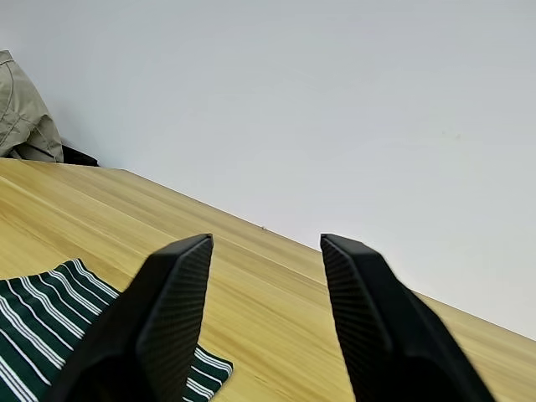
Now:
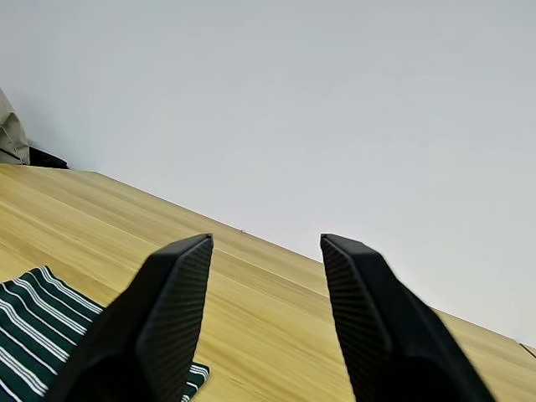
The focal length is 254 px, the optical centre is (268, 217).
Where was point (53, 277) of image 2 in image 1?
[85, 270]
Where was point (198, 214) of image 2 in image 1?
[220, 211]
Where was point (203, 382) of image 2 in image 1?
[227, 377]
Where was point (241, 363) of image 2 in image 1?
[264, 360]
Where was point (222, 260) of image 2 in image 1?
[244, 257]
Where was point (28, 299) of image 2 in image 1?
[62, 290]
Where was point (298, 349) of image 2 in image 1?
[321, 349]
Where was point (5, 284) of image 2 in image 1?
[41, 275]
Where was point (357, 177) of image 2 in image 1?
[383, 173]
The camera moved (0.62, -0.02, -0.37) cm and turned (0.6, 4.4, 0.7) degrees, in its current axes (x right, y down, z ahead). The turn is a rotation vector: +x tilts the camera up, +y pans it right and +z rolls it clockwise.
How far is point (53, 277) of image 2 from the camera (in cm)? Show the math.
In image 1: (85, 270)
Lens distortion: small
Corrected for the turn = (85, 270) rotated by (-0.6, -4.4, -0.7) degrees = (54, 279)
Shift in y = 279 - 277 = 2 px, too small to triangulate
Depth by eye ≈ 37.3 cm
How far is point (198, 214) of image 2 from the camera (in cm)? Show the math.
In image 1: (220, 211)
Lens distortion: small
Corrected for the turn = (220, 211) rotated by (-0.6, -4.4, -0.7) degrees = (199, 214)
Shift in x = 199 - 198 = 1 px, too small to triangulate
Depth by eye ≈ 87.0 cm
